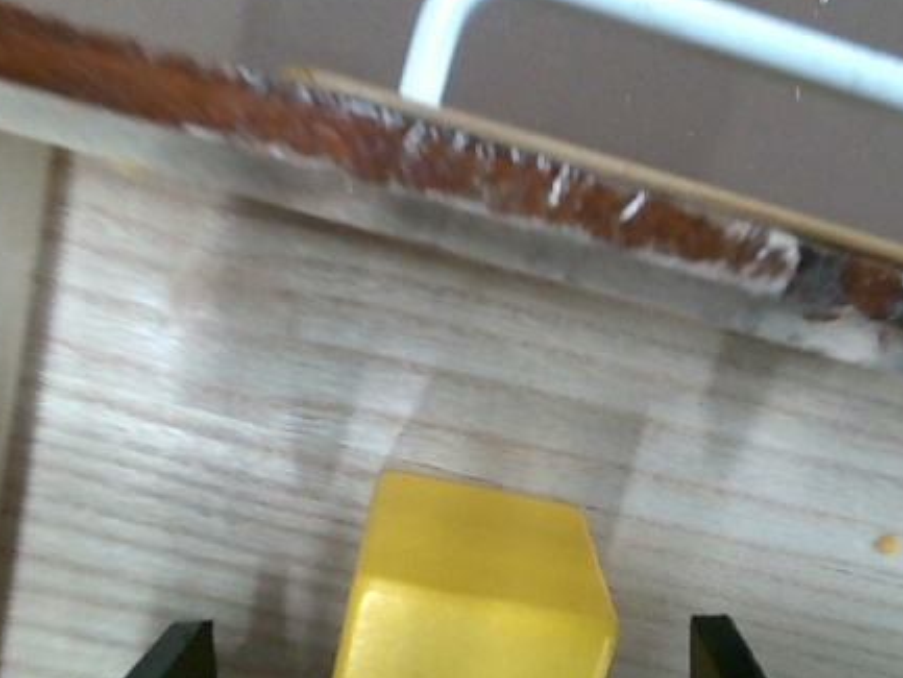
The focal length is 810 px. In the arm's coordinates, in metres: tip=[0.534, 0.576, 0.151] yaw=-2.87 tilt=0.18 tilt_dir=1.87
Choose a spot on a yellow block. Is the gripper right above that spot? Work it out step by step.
Yellow block: pixel (482, 622)
Where the gripper would land: (454, 633)
Error right in the picture ~ 0.006 m
Error up in the picture ~ 0.016 m
Picture right, in the arm's axes = (cos(yaw), sin(yaw)) = (cos(-2.87), sin(-2.87)) = (-0.963, -0.268)
Picture up, in the arm's axes = (-sin(yaw), cos(yaw)) = (0.268, -0.963)
Move = error right * picture right + error up * picture up = 0.006 * (-0.963, -0.268) + 0.016 * (0.268, -0.963) = (-0.001, -0.017) m
New position = tip + move = (0.534, 0.576) + (-0.001, -0.017) = (0.533, 0.559) m
Distance to move = sqrt((-0.001)**2 + (-0.017)**2) = 0.017 m
Lined up (within 0.02 m)? 0.017 < 0.02, so yes
